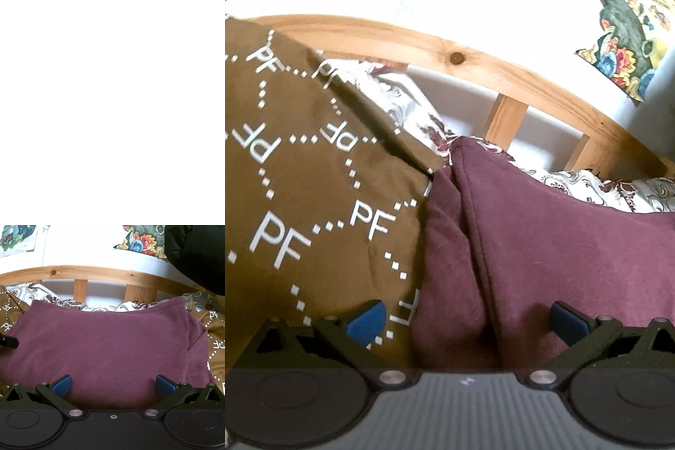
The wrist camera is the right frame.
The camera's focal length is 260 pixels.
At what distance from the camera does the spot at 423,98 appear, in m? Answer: 0.327 m
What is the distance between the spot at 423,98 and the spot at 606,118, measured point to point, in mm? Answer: 333 mm
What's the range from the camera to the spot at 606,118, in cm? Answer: 38.6 cm
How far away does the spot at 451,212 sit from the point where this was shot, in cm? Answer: 18.5 cm
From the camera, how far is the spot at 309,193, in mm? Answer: 150 mm
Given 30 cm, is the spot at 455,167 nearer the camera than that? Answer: yes
